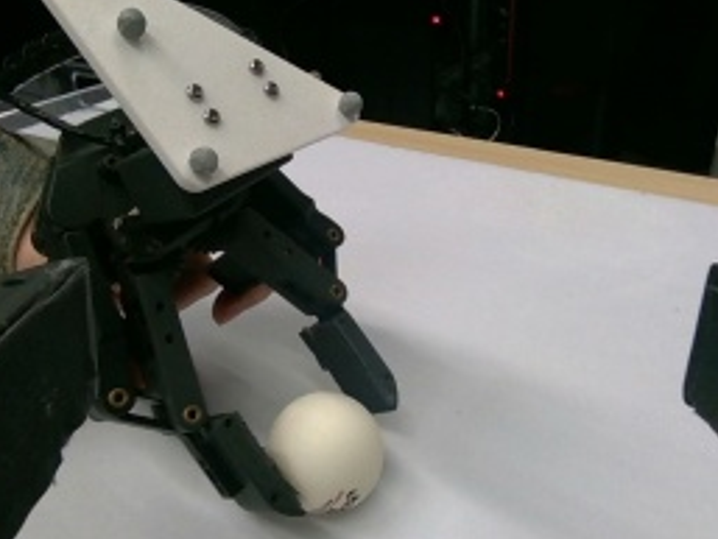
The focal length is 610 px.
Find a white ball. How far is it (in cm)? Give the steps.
Pixel: (322, 439)
Endpoints: (298, 401), (362, 500)
Size in the image = sqrt((362 - 298)^2 + (500 - 401)^2) = 118 px
Physical size: about 3.8 cm
Depth = focal length * physical size / size in the image = 610 * 3.8 / 118 = 19.6 cm
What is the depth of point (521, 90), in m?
1.749
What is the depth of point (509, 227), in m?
0.382
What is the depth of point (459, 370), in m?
0.273
